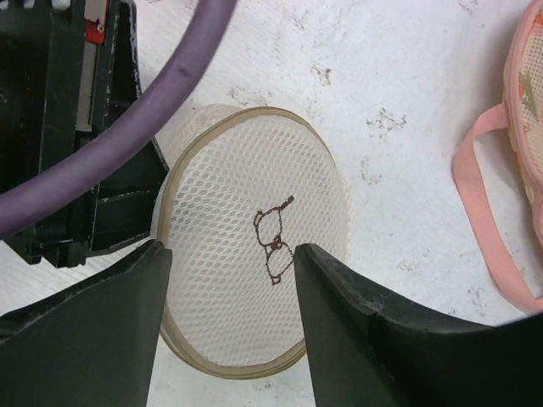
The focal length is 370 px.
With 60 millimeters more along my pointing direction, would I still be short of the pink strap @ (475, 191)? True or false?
true

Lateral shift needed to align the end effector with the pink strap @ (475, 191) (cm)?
right by 21.4

